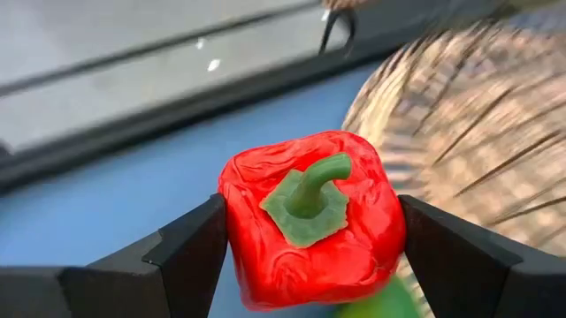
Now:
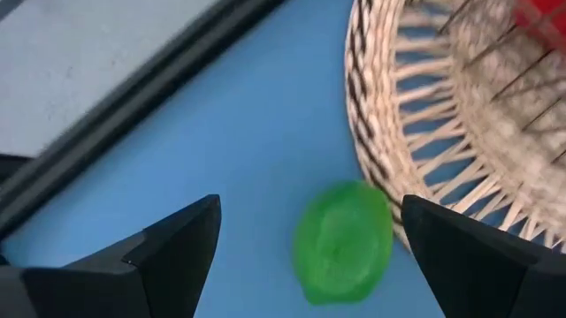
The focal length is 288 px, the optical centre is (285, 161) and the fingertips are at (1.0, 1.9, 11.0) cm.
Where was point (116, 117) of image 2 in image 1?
[128, 130]
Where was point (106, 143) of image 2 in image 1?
[111, 148]
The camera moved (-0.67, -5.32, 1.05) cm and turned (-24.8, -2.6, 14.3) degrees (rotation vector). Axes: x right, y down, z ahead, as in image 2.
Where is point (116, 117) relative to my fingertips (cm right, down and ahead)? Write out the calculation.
In image 1: (128, 130)
Lens distortion: small
Without the rotation = (128, 130) rotated by (24.8, 2.6, -14.3) degrees = (108, 38)
Parallax in y = 38 - 117 = -79 px
Pixels from centre = 38 - 161 = -123 px
Depth = (focal length * move down - pixels from centre * move ahead) / parallax = (288 * (-5.32) - (-123) * 1.05) / (-79) = (-1532.16 - (-129.15)) / (-79) = -1403.01 / (-79) = 17.8 cm
Right of the camera = (x - centre x) * depth / focal length = (116 - 285) * 17.8 / 288 = -10.4 cm
Down from the camera = (y - centre y) * depth / focal length = (117 - 161) * 17.8 / 288 = -2.7 cm
Offset = (right, down, depth) - fingertips = (-10.4, -2.7, 17.8) - (1.0, 1.9, 11.0) = (-11.4, -4.6, 6.8) cm
Between the fingers? no
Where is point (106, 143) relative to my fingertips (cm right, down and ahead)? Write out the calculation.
In image 1: (111, 148)
Lens distortion: small
Without the rotation = (111, 148) rotated by (24.8, 2.6, -14.3) degrees = (101, 63)
Parallax in y = 63 - 143 = -80 px
Pixels from centre = 63 - 161 = -98 px
Depth = (focal length * move down - pixels from centre * move ahead) / parallax = (288 * (-5.32) - (-98) * 1.05) / (-80) = (-1532.16 - (-102.9)) / (-80) = -1429.26 / (-80) = 17.9 cm
Right of the camera ≈ -11.3 cm
Down from the camera ≈ -1.2 cm
Offset = (right, down, depth) - fingertips = (-11.3, -1.2, 17.9) - (1.0, 1.9, 11.0) = (-12.3, -3.1, 6.9) cm
Between the fingers? no
